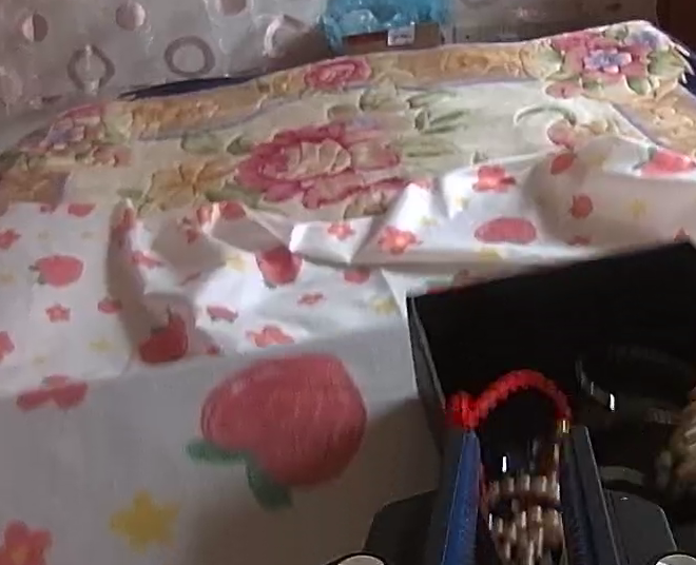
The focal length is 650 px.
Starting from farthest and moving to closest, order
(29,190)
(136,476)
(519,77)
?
(519,77)
(29,190)
(136,476)

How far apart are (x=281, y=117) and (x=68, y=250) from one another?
0.499m

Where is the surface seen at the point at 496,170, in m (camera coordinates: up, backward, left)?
(0.171, -0.955, -0.221)

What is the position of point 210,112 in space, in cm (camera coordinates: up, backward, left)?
(33.3, -125.4, 28.7)

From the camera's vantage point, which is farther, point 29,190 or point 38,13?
point 38,13

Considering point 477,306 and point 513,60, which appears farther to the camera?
point 513,60

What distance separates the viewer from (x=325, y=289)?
77.9cm

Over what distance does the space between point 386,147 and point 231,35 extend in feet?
3.623

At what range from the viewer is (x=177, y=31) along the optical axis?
6.172 ft

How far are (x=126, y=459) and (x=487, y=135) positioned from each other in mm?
907

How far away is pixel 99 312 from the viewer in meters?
0.793

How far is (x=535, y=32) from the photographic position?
6.433 ft

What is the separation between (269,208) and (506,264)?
0.371m

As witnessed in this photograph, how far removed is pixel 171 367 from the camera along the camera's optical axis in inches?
12.68

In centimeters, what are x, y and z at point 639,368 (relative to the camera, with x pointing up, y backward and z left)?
(-3.8, -25.7, -12.4)

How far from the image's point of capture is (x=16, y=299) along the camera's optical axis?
777mm

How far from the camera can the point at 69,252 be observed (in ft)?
2.911

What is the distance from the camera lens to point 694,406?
20.1cm

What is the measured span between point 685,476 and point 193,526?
19.2cm

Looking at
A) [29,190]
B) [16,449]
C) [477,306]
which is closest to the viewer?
[477,306]

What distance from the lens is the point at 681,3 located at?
183.6 cm

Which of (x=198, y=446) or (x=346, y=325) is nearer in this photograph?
(x=198, y=446)

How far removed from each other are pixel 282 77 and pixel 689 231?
92.8 centimetres
